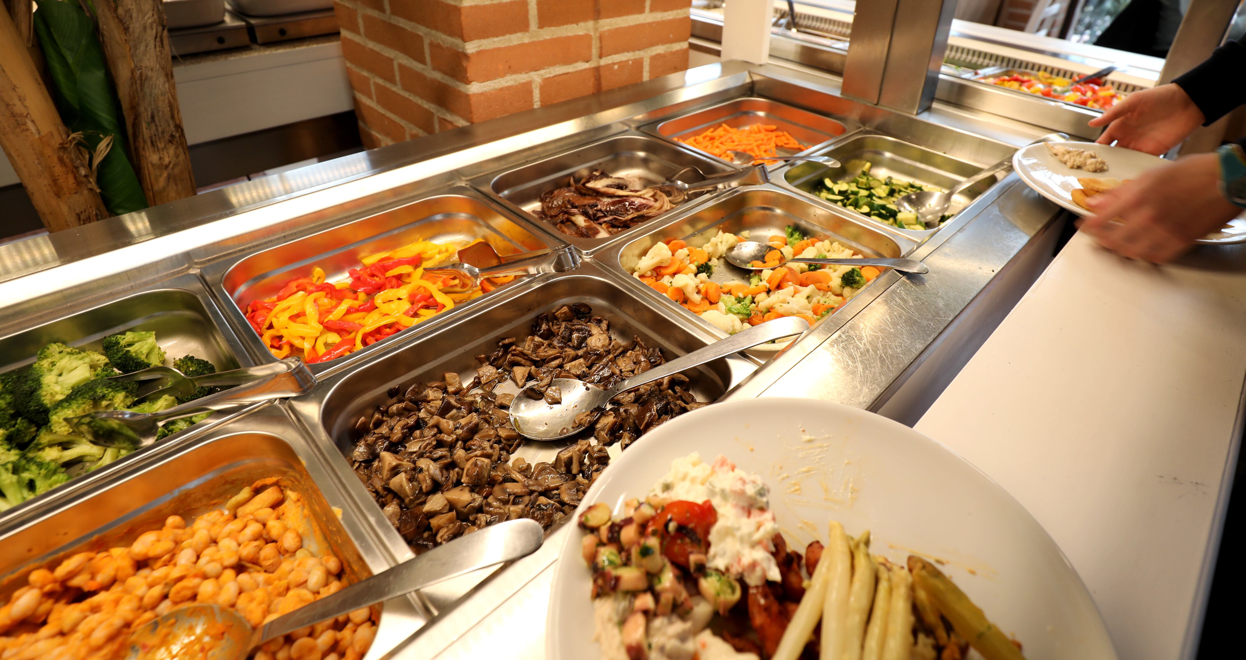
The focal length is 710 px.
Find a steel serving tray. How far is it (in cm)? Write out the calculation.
Position in the image: (465, 363)
Edges: (327, 442), (663, 311)
Apparent span = sqrt((663 - 327)**2 + (442 - 311)**2) = 361 px
Actual span ~ 33.3 cm
Distance = focal length * actual span / apparent span = 710 * 33.3 / 361 = 65.5 cm
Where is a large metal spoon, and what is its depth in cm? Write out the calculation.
Position in the image: (598, 397)
Edges: (513, 424), (803, 319)
Apparent span = sqrt((803 - 513)**2 + (424 - 319)**2) = 308 px
Actual span ~ 26.5 cm
Distance = focal length * actual span / apparent span = 710 * 26.5 / 308 = 61.1 cm
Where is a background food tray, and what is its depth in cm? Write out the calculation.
Position in the image: (366, 242)
Edges: (224, 295), (523, 225)
Apparent span = sqrt((523 - 224)**2 + (295 - 225)**2) = 307 px
Actual span ~ 34.2 cm
Distance = focal length * actual span / apparent span = 710 * 34.2 / 307 = 79.1 cm
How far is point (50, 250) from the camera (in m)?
0.655
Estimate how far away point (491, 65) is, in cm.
94.8
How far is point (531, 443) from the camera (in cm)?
62.4
